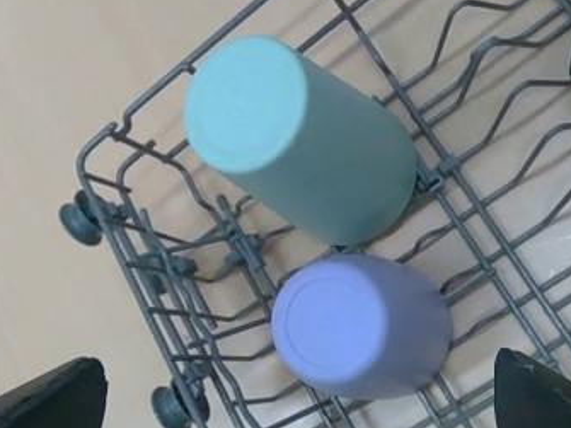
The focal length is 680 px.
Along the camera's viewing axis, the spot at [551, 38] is 37.6 cm out.
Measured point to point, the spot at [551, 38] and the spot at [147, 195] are 27.5 cm apart.
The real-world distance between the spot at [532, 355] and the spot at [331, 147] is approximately 15.9 cm.
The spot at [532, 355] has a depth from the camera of 34.7 cm.
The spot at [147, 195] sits 47.4 cm from the camera.
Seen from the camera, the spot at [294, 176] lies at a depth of 29.6 cm.
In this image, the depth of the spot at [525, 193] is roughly 36.9 cm.
